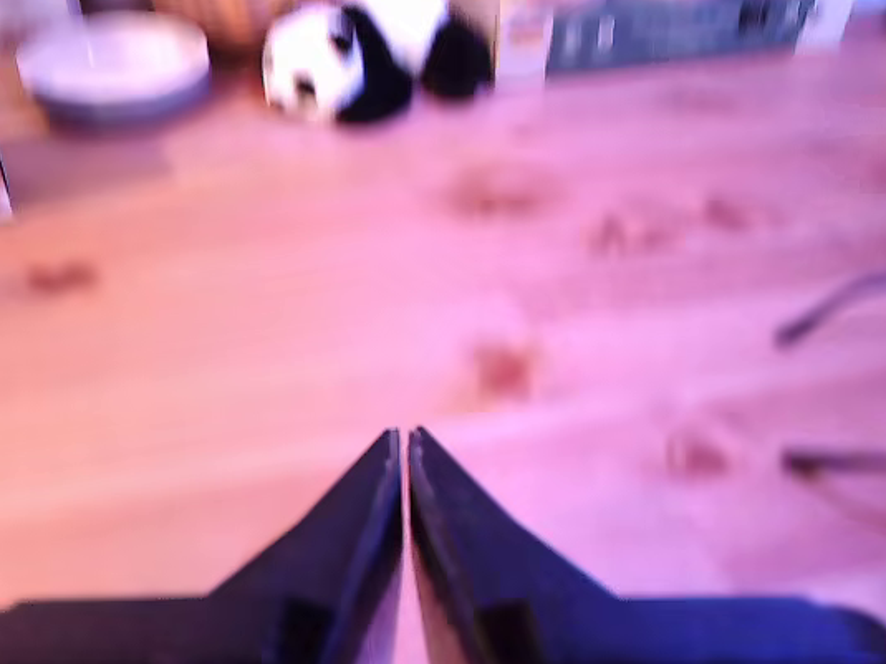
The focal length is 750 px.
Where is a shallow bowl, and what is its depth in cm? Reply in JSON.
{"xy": [111, 62], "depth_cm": 51.9}
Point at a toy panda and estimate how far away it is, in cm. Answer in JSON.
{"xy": [360, 38], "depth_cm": 49.3}
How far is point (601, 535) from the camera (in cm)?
26.4
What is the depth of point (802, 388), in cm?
31.9
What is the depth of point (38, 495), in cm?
27.3
